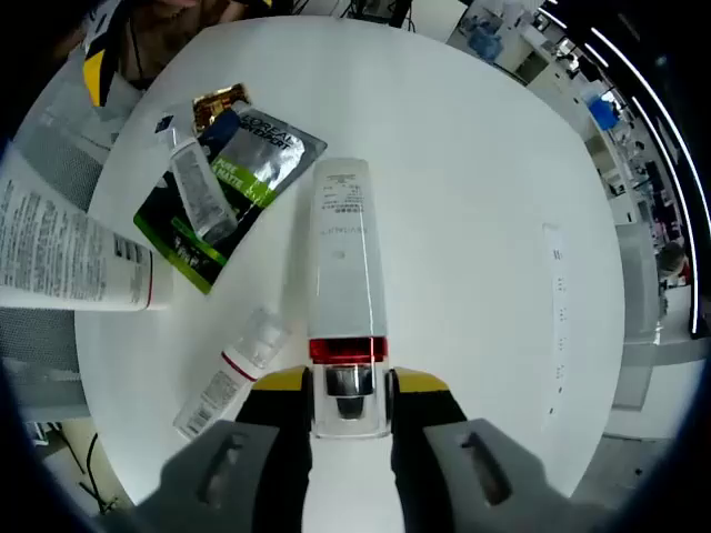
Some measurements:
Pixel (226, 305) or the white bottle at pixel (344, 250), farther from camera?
pixel (226, 305)
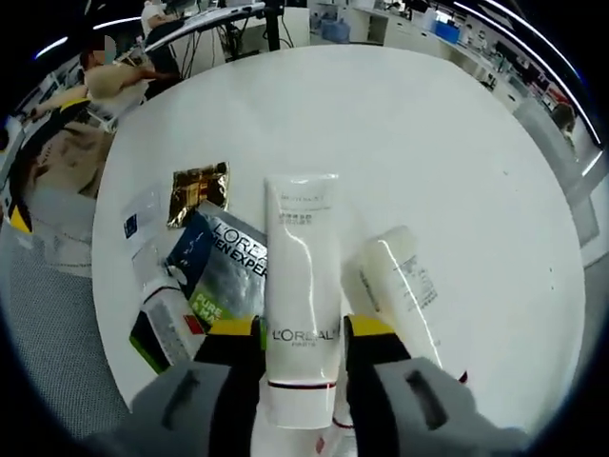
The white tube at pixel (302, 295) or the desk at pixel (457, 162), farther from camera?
desk
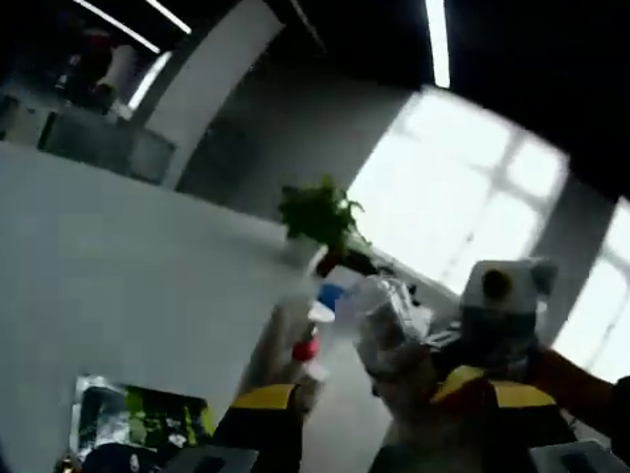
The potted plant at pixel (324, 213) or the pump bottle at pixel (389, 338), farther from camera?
potted plant
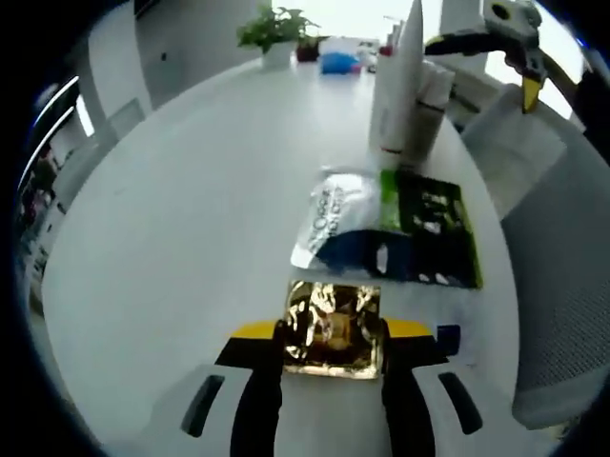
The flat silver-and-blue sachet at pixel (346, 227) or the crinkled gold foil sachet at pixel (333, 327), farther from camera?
flat silver-and-blue sachet
